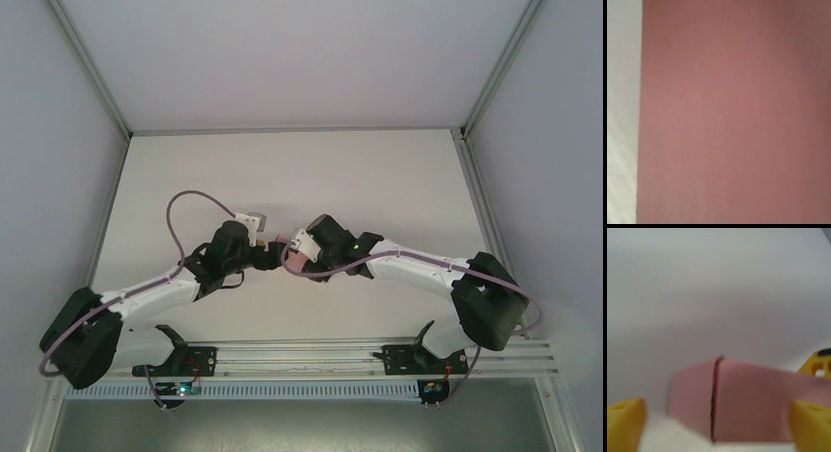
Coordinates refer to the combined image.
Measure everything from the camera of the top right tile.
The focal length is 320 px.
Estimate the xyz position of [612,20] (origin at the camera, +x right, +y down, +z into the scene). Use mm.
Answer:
(-48, -42, 155)

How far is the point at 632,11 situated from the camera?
0.154 m

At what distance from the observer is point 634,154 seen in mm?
150

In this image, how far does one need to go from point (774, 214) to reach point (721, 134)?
0.016m

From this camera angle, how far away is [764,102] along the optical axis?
0.179 feet

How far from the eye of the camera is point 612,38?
6.07 inches

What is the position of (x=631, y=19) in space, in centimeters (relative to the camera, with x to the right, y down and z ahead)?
(-4.0, -4.3, 15.3)

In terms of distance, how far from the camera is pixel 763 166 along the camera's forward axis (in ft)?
0.175

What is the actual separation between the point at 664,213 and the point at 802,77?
0.033 meters

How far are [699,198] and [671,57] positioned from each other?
25 millimetres

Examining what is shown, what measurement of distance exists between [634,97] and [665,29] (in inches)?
3.78

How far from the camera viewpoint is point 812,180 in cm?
5.1

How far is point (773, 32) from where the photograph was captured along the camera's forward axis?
5.5 cm

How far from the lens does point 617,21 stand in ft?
0.506
